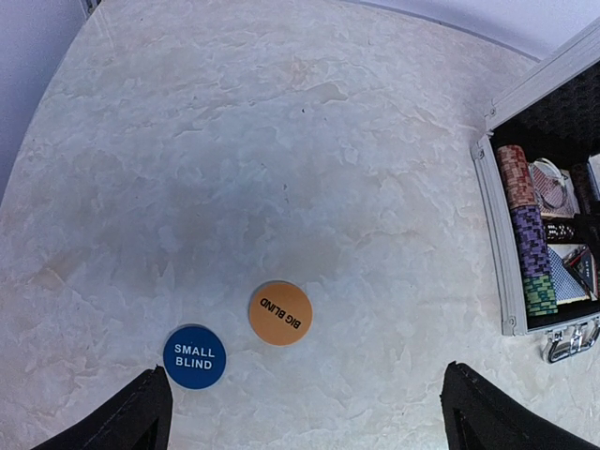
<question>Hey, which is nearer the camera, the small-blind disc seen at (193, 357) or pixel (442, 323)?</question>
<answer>The small-blind disc seen at (193, 357).</answer>
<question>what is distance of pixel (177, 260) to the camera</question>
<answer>0.25 meters.</answer>
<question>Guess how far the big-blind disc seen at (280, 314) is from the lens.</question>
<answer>0.25 meters.</answer>
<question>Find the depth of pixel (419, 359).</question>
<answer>0.25 meters.</answer>
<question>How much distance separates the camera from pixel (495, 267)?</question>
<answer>0.29 meters.</answer>
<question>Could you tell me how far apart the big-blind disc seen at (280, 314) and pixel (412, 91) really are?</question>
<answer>0.29 meters.</answer>
